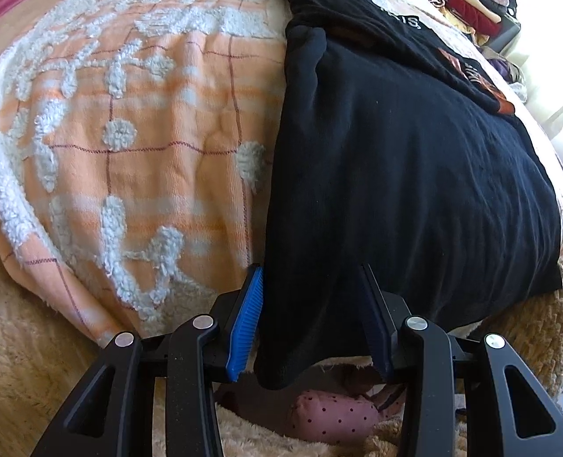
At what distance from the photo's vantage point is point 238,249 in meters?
0.118

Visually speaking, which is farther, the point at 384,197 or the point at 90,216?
the point at 384,197

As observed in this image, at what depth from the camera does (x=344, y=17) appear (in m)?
0.171

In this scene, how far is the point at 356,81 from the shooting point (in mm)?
146

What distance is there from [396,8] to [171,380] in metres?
0.656

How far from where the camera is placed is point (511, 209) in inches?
7.25

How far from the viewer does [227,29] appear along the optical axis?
15.3cm

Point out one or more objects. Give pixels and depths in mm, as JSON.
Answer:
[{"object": "black t-shirt", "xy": [405, 156], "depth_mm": 147}]

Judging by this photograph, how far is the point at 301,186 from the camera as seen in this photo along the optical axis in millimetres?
118

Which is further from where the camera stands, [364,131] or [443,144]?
[443,144]

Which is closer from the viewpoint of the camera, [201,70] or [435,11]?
[201,70]

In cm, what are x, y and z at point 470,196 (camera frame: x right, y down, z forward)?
(14.0, -2.2, 16.4)

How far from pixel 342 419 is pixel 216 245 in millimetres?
245

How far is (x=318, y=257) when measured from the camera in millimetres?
121

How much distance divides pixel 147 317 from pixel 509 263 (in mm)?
274

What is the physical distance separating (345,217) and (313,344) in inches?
2.64

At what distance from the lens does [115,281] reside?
10.3 cm

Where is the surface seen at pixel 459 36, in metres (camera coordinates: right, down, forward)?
(0.544, -0.595, 0.544)
